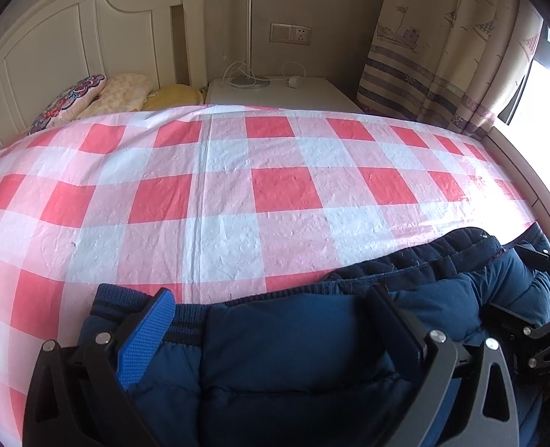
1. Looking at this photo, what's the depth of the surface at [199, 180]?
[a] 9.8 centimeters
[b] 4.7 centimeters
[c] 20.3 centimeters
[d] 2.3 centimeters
c
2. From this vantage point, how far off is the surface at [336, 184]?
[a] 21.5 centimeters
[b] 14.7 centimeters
a
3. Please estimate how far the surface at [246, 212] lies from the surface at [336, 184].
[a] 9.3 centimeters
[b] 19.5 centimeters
a
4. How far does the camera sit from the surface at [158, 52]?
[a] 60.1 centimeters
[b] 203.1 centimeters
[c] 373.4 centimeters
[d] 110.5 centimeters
a
